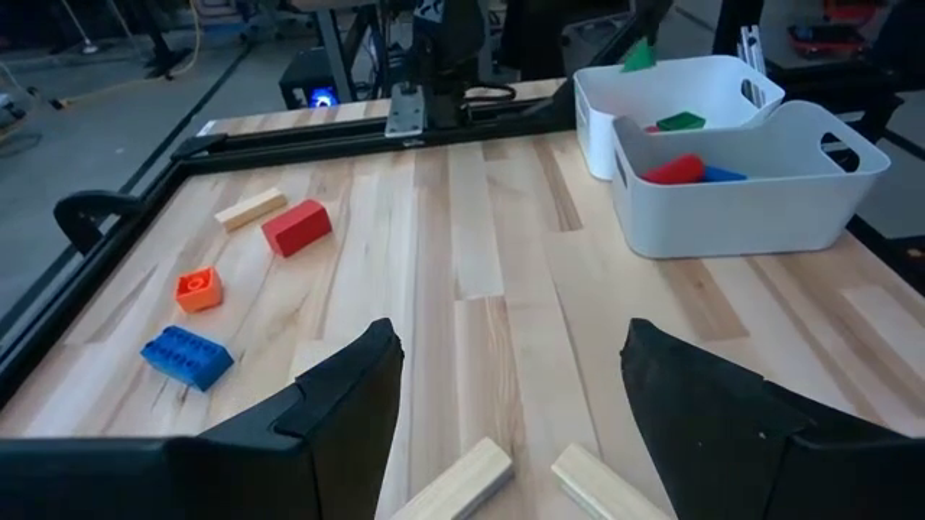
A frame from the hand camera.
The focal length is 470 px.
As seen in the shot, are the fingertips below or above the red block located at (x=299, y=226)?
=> Below
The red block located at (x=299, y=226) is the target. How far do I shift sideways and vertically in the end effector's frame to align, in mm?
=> 182 mm to the left; 71 mm down
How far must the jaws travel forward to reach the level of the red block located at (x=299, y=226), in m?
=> Approximately 0.36 m
